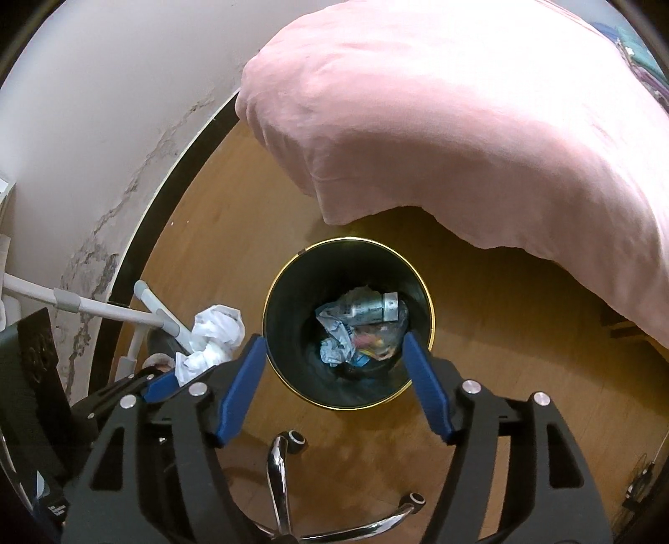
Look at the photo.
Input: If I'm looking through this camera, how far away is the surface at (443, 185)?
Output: 26.6 cm
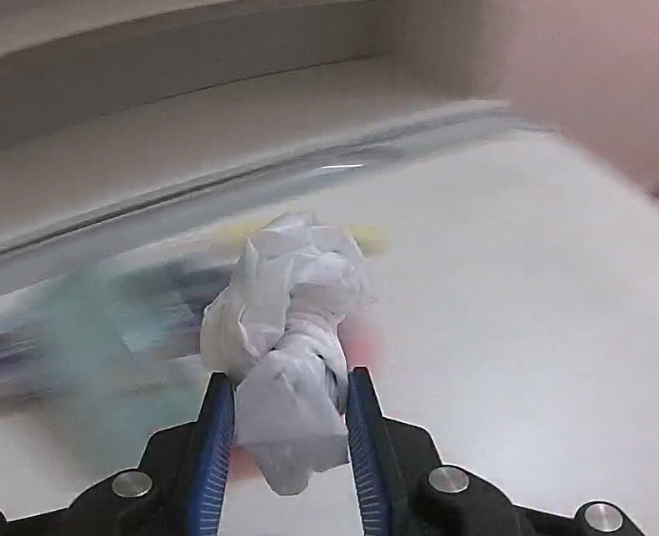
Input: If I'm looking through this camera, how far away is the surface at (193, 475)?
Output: 8.0 cm
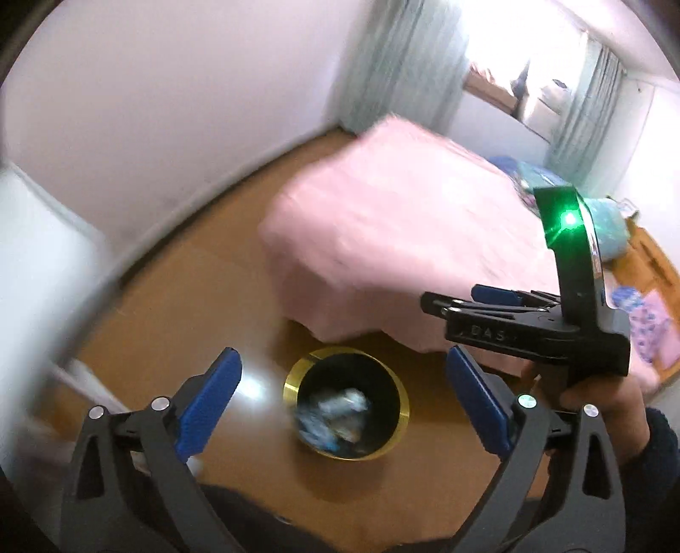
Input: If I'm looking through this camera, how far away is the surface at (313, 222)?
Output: 54.7 cm
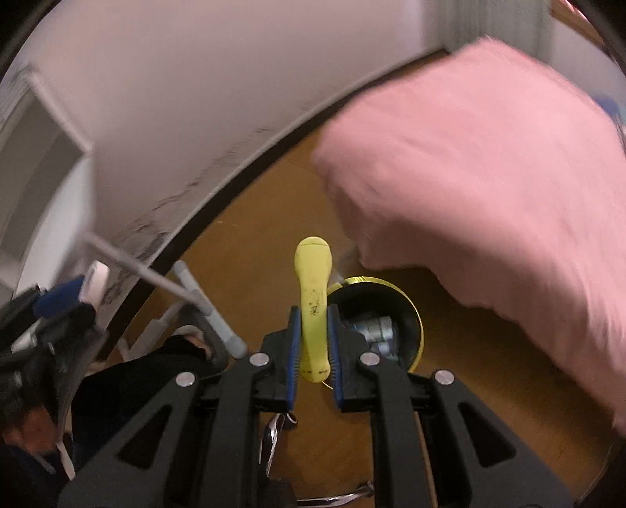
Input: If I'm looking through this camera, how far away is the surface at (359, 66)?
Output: 106.4 cm
